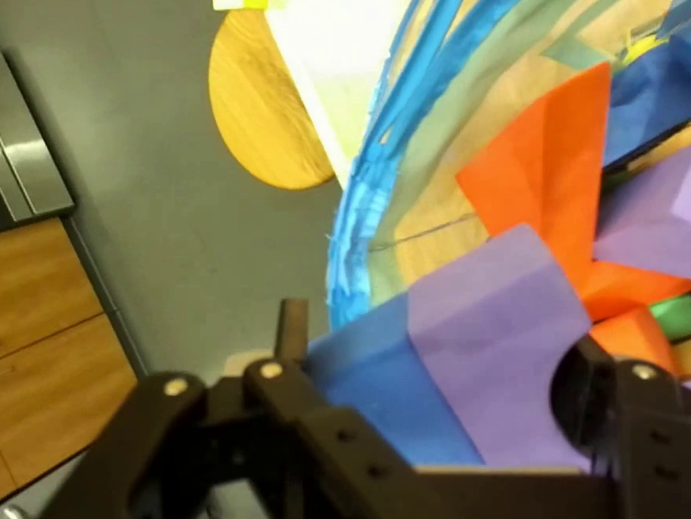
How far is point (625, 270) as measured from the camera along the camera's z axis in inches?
10.00

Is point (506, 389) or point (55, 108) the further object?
point (55, 108)

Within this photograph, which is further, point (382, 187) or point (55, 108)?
point (55, 108)

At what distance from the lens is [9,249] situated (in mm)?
2137

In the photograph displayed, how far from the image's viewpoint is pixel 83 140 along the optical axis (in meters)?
2.207

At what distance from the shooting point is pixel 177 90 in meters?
1.864

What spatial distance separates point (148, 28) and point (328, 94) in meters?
1.551

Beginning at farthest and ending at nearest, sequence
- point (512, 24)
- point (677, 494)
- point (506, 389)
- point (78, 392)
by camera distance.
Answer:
1. point (78, 392)
2. point (512, 24)
3. point (506, 389)
4. point (677, 494)

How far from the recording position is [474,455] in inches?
5.82

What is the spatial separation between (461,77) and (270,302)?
169.8 cm

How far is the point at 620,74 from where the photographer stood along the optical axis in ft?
0.919

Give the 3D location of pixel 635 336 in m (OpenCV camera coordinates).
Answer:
(0.124, 0.033, 0.255)

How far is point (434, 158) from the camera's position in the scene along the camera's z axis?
26.6 centimetres

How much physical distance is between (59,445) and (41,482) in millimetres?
135

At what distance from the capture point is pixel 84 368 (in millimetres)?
2191

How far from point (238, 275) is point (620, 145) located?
1.754 metres

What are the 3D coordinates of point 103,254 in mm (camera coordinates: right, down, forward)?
(-998, -20, 2343)

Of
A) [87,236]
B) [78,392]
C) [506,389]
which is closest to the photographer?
[506,389]

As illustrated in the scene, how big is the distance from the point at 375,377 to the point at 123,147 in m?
2.159

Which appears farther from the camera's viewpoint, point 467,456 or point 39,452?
point 39,452

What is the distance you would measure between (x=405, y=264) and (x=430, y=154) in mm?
69

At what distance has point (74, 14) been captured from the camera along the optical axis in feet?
6.691

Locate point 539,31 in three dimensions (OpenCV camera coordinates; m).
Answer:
(0.079, -0.094, 0.245)
